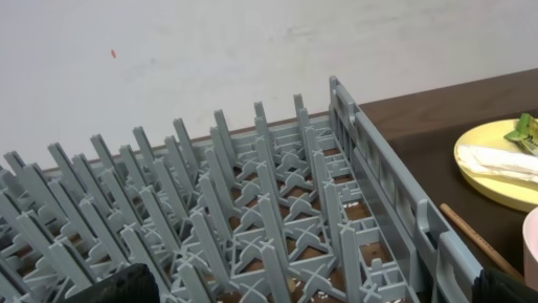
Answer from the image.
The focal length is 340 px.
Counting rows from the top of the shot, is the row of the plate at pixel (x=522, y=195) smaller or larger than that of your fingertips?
Smaller.
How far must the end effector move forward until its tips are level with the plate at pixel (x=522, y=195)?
22.6 centimeters.
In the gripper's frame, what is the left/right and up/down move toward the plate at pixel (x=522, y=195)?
Right 21.4 centimeters, down 11.0 centimeters.
